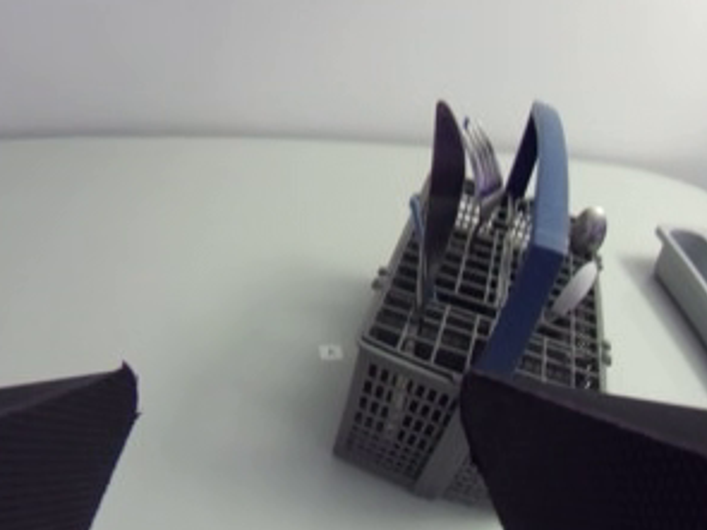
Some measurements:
point (106, 61) or point (341, 488) nearer camera ... Point (341, 488).
point (106, 61) to point (341, 488) straight line ... 571 mm.
point (679, 312) depth beyond point (518, 509) ... 482 mm.
point (147, 44) z-depth ... 603 mm.
